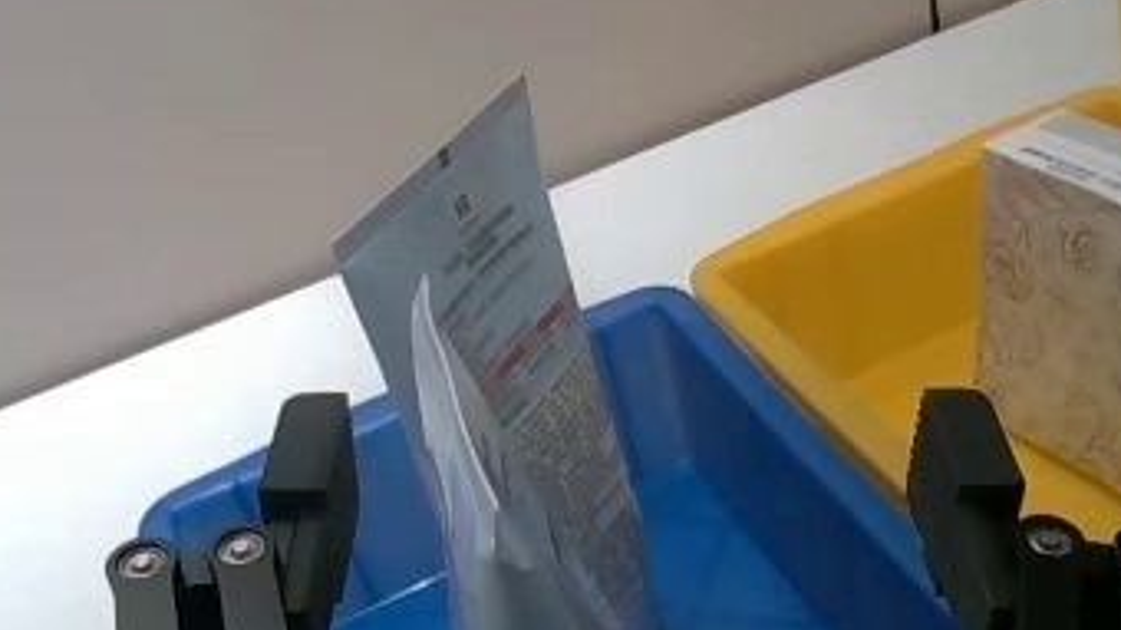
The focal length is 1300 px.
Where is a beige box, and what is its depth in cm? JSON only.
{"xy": [1106, 222], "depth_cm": 34.6}
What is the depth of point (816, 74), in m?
0.655
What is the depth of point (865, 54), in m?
0.662
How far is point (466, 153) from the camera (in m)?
0.297
